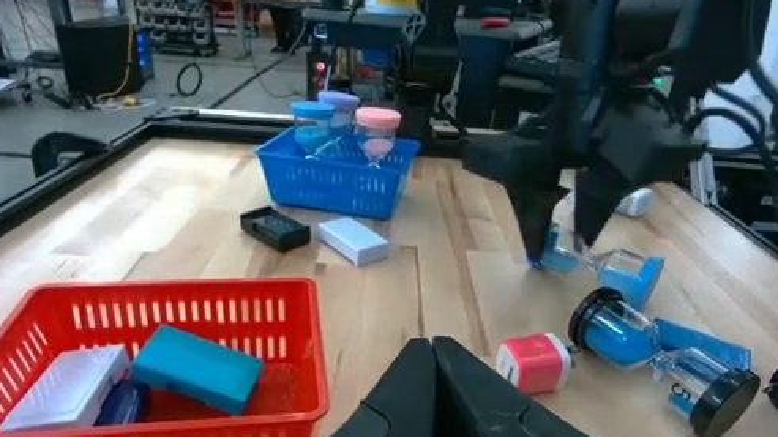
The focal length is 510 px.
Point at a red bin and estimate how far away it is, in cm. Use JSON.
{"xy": [128, 380], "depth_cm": 26.5}
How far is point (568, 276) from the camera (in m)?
0.444
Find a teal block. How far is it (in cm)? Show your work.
Position in the image: (196, 366)
Edges: (140, 349), (253, 390)
Apparent span = √((253 − 140)² + (390 − 349)²) = 120 px
Real span ≈ 6.3 cm
Depth = focal length × real span ÷ apparent span = 510 × 6.3 ÷ 120 = 26.8 cm
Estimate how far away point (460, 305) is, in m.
0.391
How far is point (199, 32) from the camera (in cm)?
495.5
